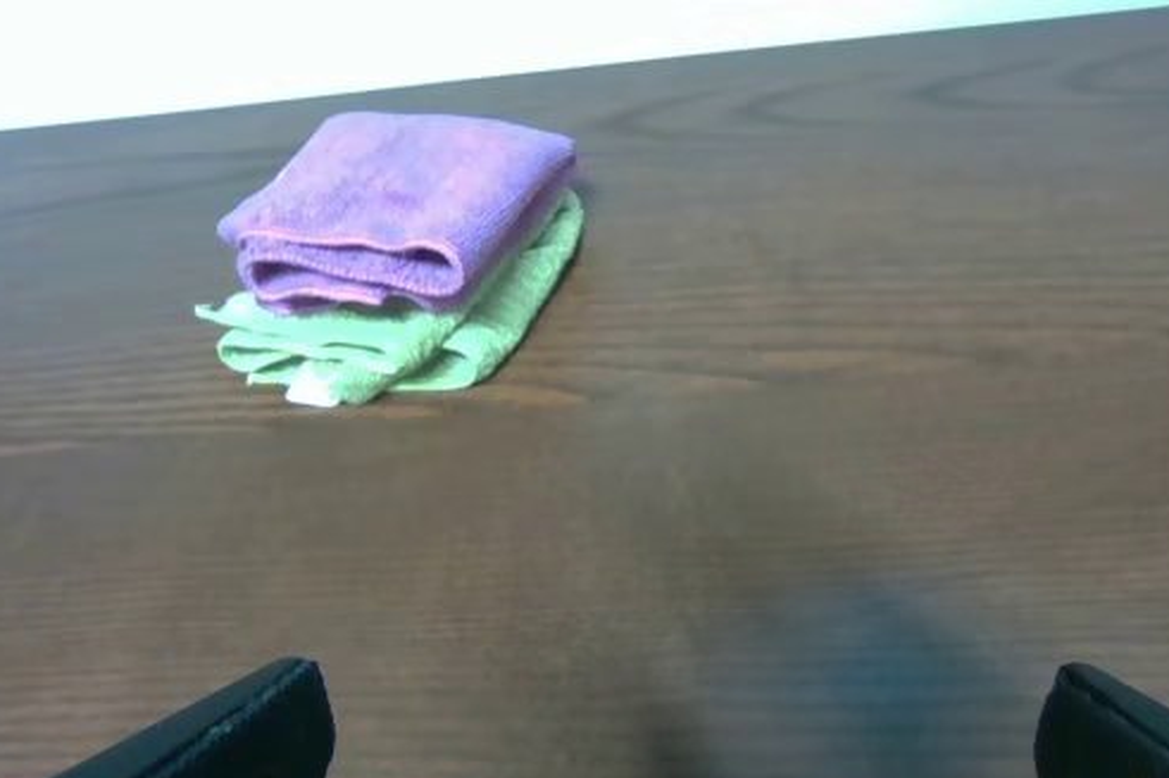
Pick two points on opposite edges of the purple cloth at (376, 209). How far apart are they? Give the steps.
Real size ≈ 13.6 cm
Opposite edges: (226, 215), (557, 203)
Apparent size = √((557 - 226)² + (215 - 203)²) = 331 px
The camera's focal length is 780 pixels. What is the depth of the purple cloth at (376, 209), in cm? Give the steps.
Distance from the camera = focal length · real size / apparent size = 780 · 13.6 / 331 = 32.0 cm
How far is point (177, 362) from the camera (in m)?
0.359
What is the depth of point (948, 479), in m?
0.274
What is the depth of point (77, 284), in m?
0.415
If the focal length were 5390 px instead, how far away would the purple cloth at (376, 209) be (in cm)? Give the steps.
Distance from the camera = focal length · real size / apparent size = 5390 · 13.6 / 331 = 221.5 cm
